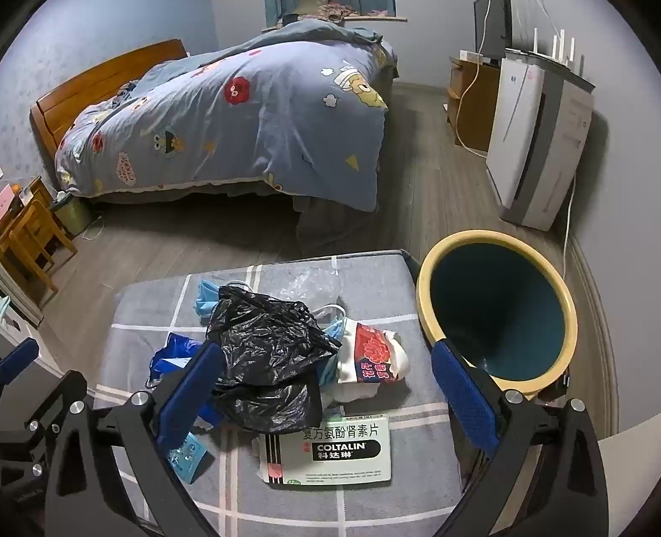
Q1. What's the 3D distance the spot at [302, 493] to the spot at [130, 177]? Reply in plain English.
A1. Roughly 44.5 in.

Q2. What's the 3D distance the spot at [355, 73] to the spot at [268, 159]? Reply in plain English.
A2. Roughly 10.9 in.

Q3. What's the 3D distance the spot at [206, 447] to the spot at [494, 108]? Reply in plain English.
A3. Roughly 62.6 in.

